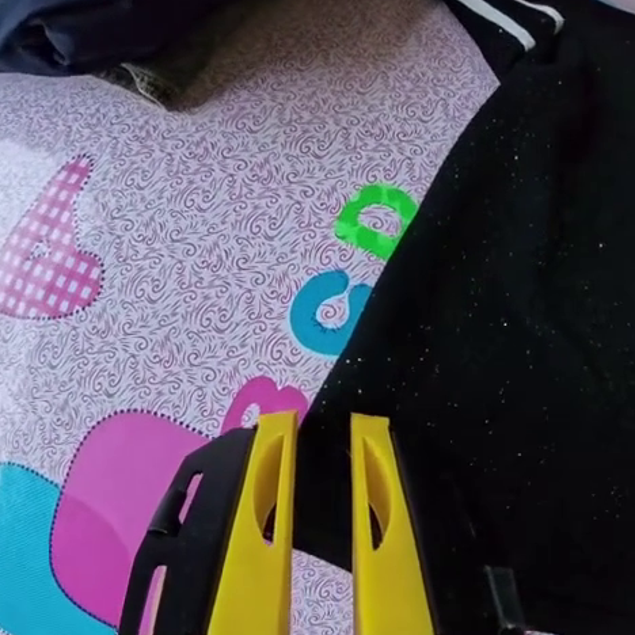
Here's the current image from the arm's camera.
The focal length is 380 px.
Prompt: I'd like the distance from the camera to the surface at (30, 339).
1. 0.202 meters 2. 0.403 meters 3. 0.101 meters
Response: 1

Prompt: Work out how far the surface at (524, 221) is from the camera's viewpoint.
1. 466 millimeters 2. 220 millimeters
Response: 2

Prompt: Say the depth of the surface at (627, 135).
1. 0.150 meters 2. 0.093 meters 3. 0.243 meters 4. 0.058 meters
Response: 3

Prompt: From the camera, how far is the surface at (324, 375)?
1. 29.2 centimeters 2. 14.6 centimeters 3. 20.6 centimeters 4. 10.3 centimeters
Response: 3

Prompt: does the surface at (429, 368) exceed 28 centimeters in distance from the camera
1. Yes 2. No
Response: 2

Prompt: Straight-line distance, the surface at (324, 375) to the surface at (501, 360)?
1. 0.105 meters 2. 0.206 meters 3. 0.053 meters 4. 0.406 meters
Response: 1

